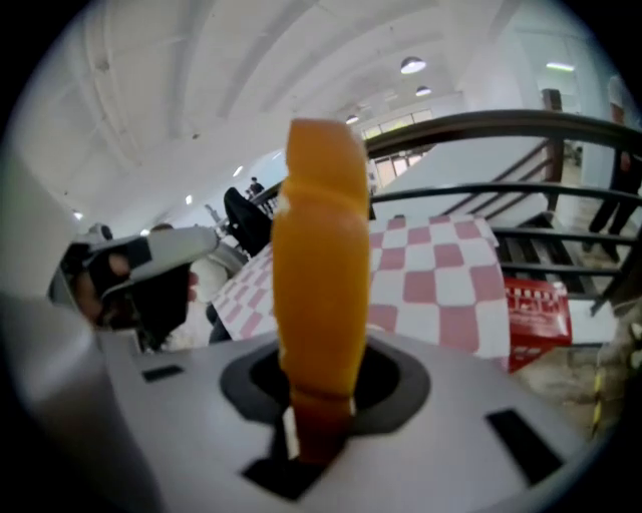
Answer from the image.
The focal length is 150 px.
Question: So how far away from us is pixel (x=408, y=247) in this picture? Report lengths in centimeters. A rough figure will do. Say it as you would aloud.
Answer: thirty-six centimetres

Question: So how far away from us is pixel (x=381, y=284) in this picture? Report lengths in centimeters. A rough figure will do. Say it as you would aloud.
Answer: thirty-two centimetres

Question: So how far away from us is pixel (x=263, y=298) in this picture? Report lengths in centimeters. A rough figure will do. Say it as you would aloud.
Answer: forty-six centimetres

Question: So how far away from us is pixel (x=254, y=315) in this picture? Report lengths in centimeters. A rough figure will do. Say it as you would aloud.
Answer: forty-one centimetres

